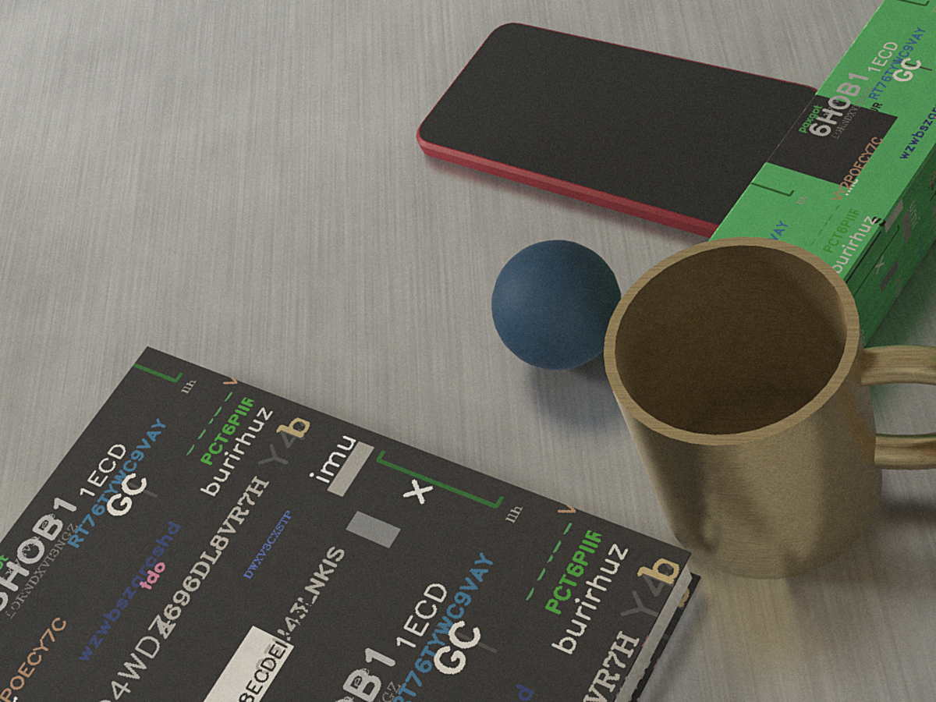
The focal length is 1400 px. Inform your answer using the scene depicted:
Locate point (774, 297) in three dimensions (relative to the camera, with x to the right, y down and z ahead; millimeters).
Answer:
(87, -15, 396)

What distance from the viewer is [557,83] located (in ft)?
1.770

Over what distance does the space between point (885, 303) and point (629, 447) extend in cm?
9.2

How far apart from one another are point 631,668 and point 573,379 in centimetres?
11.4

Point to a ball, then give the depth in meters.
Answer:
(554, 304), 0.438 meters

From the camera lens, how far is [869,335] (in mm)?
438

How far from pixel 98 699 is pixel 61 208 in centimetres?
24.8

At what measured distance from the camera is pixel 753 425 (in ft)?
1.413

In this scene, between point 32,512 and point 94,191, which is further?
point 94,191

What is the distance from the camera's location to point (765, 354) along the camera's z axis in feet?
1.383

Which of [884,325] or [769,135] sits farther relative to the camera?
[769,135]

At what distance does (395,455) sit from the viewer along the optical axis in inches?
17.74

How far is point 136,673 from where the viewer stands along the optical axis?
0.433 m

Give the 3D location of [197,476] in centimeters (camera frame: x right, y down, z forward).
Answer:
(-9.1, 4.2, 47.1)

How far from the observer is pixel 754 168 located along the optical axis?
0.484m

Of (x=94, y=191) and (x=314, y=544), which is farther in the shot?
(x=94, y=191)

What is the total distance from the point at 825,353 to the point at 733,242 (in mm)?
48

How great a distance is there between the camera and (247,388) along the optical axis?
0.487 metres
